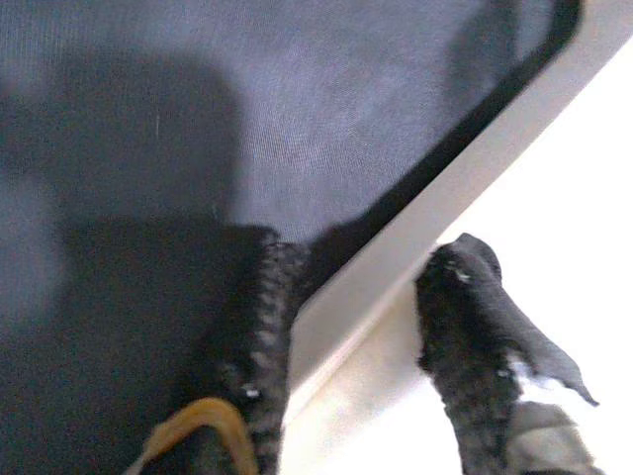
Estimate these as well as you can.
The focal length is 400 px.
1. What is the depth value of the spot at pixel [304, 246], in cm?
10.8 centimeters.
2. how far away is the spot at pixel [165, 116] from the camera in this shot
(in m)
0.096 meters.
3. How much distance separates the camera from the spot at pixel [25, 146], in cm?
8.9 centimeters.
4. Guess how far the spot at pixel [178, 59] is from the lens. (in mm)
95 millimeters.
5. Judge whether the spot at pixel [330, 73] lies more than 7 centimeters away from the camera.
Yes.
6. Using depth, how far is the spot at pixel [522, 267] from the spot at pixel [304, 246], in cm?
6.1 centimeters.
